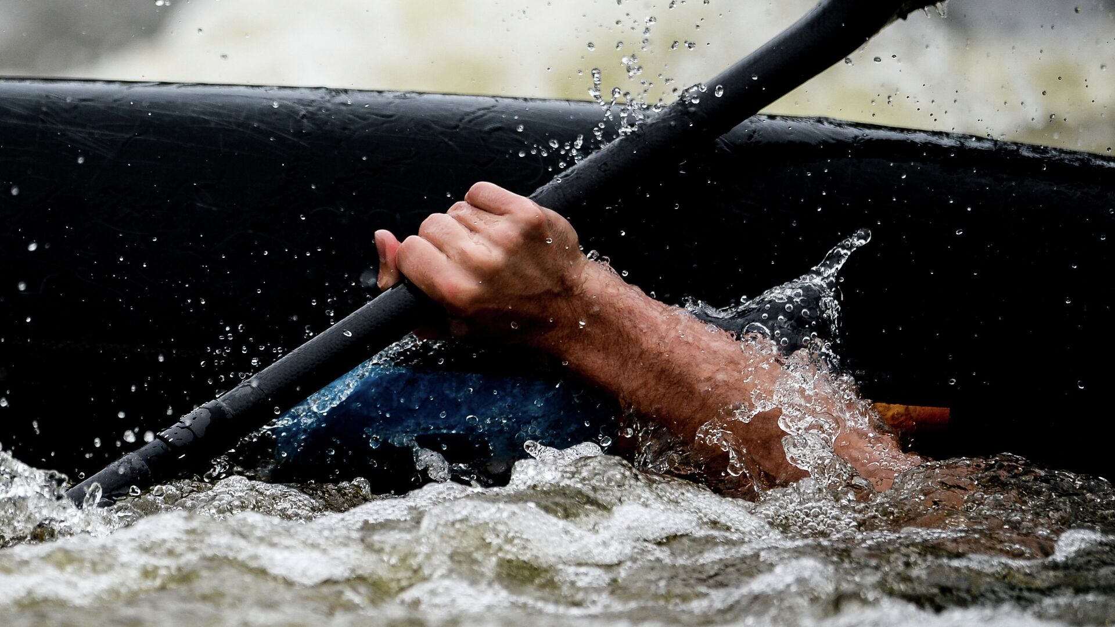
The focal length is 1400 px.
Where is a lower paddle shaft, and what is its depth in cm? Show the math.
Pixel: (266, 392)
Opposite edges: (76, 502), (427, 298)
Size in pixels = √((427 - 76)² + (502 - 298)²) = 406 px
True size ≈ 25.0 cm
Distance = focal length · true size / size in pixels = 1400 · 25.0 / 406 = 86.2 cm
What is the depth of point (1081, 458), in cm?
103.3
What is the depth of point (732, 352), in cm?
95.8
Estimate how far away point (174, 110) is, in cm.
107.5
